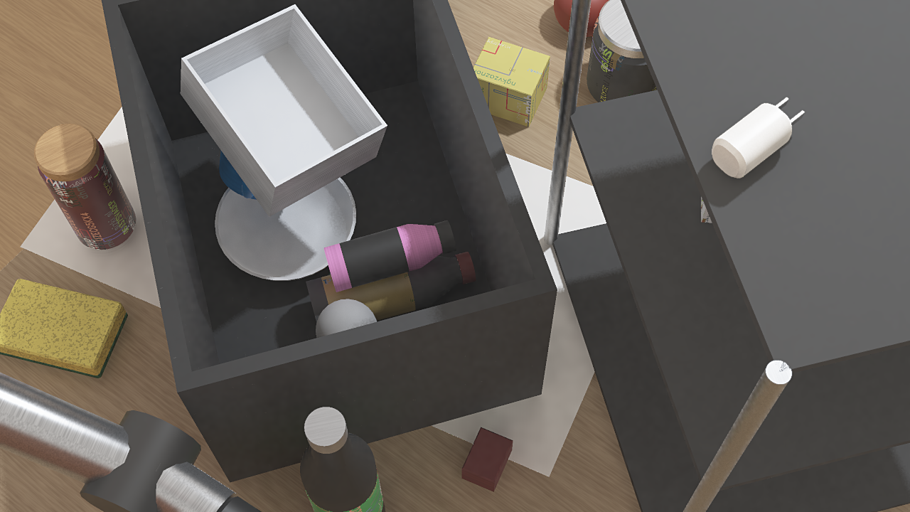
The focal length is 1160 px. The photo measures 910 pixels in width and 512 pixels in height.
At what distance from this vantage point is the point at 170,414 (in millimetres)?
1092

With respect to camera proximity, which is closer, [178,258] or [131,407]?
[178,258]

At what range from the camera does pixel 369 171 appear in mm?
1216

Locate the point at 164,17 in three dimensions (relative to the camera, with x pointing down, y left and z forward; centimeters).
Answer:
(-22.2, 27.0, 107.7)

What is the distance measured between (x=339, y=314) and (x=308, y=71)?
236 millimetres

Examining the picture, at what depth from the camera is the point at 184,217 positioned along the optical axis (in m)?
1.151

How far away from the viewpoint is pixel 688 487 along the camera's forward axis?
3.434ft

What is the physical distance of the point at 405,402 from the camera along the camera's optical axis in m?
1.017

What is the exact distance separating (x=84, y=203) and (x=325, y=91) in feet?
0.822

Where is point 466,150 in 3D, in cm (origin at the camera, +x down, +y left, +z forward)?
(-9.8, -1.0, 107.6)

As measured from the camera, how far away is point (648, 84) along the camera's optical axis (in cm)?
120.8

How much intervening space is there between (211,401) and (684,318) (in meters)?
0.370

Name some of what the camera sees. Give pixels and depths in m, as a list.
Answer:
- bowl (285,232): 1.177 m
- block (487,459): 1.038 m

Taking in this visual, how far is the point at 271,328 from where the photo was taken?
113.1cm

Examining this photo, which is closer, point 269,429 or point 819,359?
point 819,359

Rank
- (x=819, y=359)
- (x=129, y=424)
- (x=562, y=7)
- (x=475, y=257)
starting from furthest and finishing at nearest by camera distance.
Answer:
1. (x=562, y=7)
2. (x=475, y=257)
3. (x=129, y=424)
4. (x=819, y=359)

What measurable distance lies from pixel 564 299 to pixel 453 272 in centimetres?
11.8

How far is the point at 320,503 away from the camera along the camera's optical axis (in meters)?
0.917
